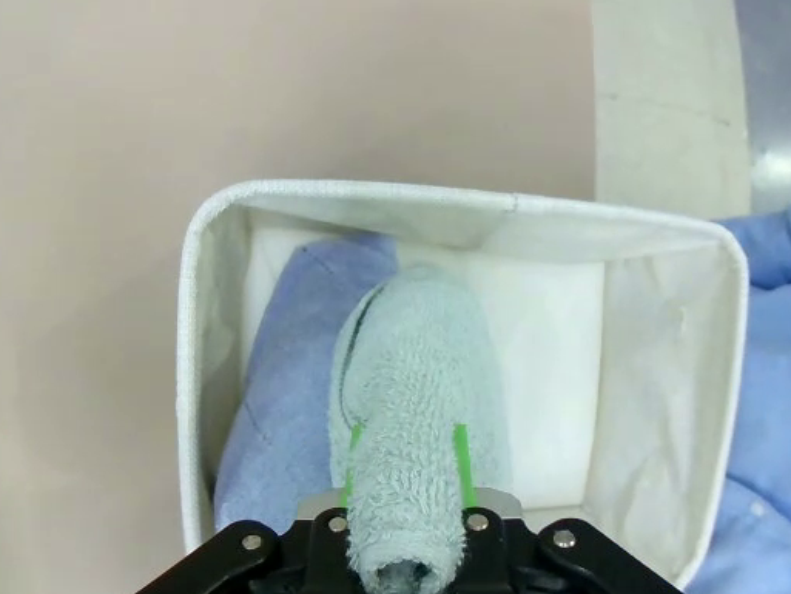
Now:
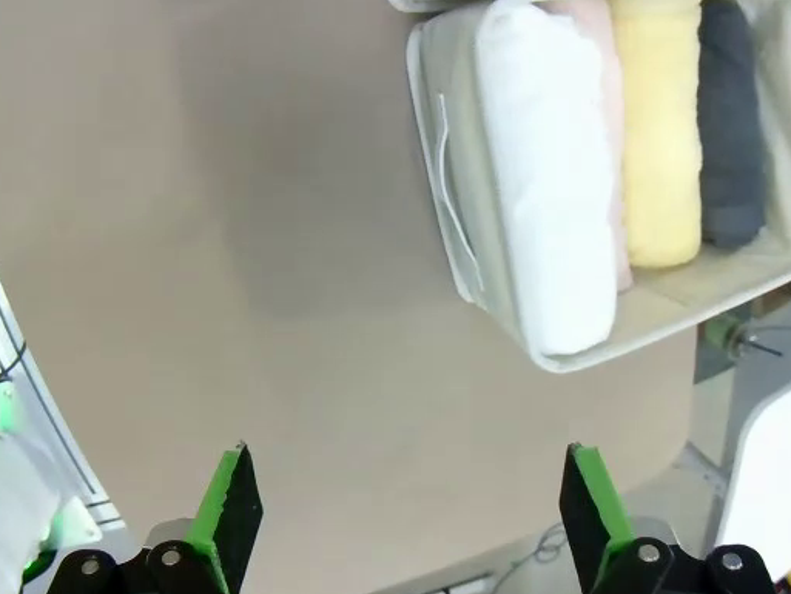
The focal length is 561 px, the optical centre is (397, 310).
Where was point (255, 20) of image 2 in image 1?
[99, 502]
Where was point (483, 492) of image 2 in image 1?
out of view
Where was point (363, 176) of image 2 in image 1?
out of view
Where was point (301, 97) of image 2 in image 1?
[134, 576]
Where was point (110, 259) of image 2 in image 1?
out of view
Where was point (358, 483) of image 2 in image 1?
out of view
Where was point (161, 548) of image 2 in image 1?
on the gripper
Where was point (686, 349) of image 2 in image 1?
out of view
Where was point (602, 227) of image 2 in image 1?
out of view
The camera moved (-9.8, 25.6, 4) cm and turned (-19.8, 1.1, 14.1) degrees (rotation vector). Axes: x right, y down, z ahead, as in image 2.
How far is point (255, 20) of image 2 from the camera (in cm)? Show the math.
In image 1: (99, 502)
Lens distortion: too large to triangulate
Depth by eye ≈ 33.4 cm
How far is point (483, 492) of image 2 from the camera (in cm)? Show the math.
In image 1: out of view, so can't triangulate
Depth by eye ≈ 53.8 cm
